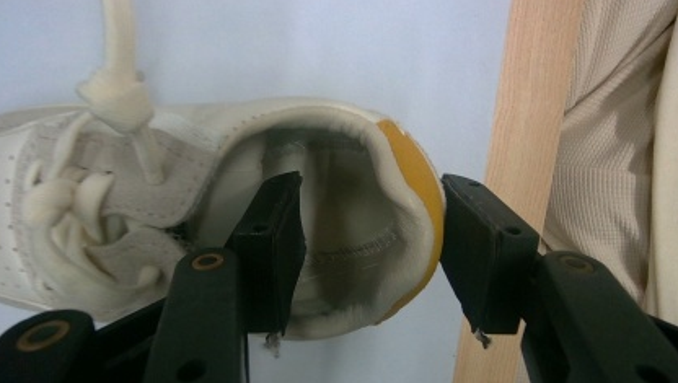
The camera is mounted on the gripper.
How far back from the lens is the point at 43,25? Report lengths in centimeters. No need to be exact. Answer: 13 centimeters
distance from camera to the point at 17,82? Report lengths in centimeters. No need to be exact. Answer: 13 centimeters
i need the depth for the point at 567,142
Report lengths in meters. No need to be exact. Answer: 0.23 meters
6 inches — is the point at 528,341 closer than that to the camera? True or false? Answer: true
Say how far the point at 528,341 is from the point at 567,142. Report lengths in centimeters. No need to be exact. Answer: 20 centimeters
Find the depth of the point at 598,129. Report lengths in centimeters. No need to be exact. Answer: 22 centimeters
